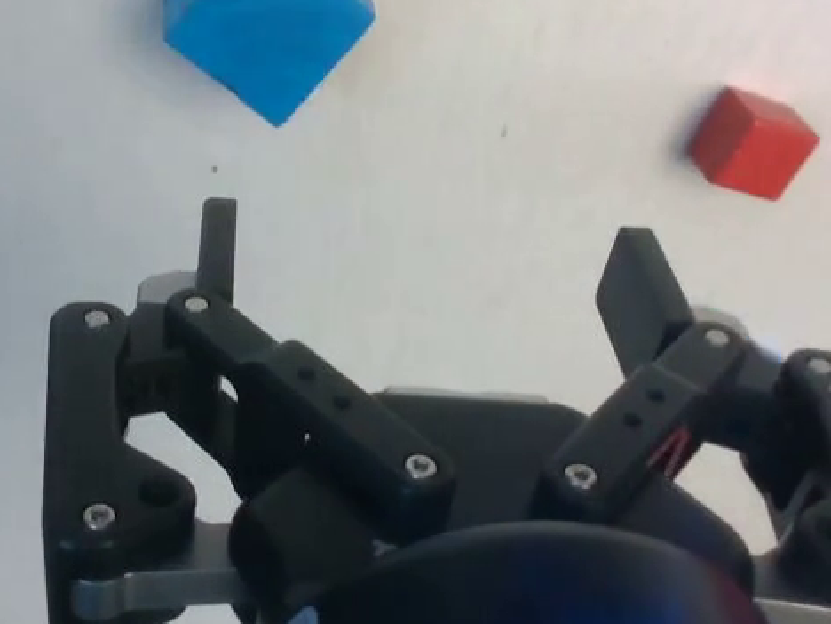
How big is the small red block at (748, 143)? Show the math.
Actual size ≈ 4.0 cm
Edges: (705, 116), (795, 172)
Size in the image = √((795 - 705)² + (172 - 116)²) = 106 px
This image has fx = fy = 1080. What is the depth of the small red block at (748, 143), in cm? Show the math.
Depth = focal length · actual size / size in the image = 1080 · 4.0 / 106 = 40.8 cm
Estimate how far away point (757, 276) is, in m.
0.477
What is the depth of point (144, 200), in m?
0.442
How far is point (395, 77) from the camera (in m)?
0.409
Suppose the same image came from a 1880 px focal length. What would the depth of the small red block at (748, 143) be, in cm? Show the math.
Depth = focal length · actual size / size in the image = 1880 · 4.0 / 106 = 70.9 cm
